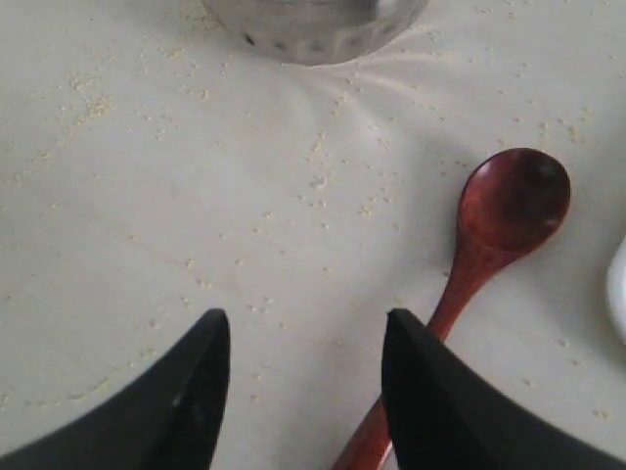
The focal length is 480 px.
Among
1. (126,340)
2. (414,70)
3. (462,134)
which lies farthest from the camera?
(414,70)

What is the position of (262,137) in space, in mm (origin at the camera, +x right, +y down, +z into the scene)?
(-25, -40, 248)

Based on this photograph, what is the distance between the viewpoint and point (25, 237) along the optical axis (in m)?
0.229

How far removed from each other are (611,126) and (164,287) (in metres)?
0.227

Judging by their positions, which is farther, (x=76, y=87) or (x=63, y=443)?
(x=76, y=87)

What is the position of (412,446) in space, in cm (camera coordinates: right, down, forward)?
(2.0, 4.6, 9.6)

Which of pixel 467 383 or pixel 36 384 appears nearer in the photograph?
pixel 467 383

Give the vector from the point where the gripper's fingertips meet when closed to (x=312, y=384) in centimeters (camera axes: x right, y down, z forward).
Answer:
(0.1, 3.5, 7.0)

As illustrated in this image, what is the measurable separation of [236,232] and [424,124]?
110 mm

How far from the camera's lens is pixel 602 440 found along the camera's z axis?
0.175 metres

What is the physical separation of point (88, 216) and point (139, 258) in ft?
0.118

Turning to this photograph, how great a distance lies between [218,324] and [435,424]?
48 millimetres

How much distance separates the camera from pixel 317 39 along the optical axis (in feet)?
0.703

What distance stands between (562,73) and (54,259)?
0.270 m

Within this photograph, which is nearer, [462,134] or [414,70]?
[462,134]

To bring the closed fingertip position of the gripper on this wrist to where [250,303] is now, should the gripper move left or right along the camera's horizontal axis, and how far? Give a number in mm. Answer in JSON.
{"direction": "left", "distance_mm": 25}

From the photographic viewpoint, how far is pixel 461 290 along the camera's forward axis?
0.647 feet

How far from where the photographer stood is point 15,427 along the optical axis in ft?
0.621

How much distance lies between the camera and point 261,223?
0.225 meters

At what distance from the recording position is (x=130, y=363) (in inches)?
7.80

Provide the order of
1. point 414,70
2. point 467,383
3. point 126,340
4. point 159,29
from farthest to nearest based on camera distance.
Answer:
point 159,29 > point 414,70 > point 126,340 > point 467,383

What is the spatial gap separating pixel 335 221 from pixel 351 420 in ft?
0.277

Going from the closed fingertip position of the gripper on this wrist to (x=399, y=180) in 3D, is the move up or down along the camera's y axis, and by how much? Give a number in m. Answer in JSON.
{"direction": "up", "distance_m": 0.048}

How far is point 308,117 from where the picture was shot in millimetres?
252

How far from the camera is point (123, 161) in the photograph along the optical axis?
246 millimetres

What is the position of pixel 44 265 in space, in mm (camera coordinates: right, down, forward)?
(-121, 23, 222)

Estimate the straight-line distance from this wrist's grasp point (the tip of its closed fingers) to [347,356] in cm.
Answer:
8.0
